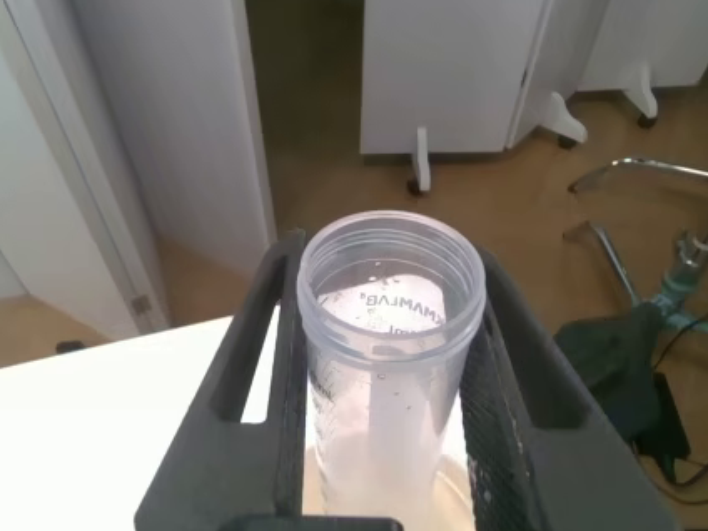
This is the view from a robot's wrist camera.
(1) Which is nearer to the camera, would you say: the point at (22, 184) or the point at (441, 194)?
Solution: point at (22, 184)
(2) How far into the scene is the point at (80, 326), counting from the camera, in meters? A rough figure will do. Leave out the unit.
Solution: 1.2
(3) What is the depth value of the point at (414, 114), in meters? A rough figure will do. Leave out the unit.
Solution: 1.4
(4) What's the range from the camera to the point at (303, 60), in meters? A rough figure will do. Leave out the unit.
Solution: 1.9
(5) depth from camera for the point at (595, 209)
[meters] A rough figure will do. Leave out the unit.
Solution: 1.4
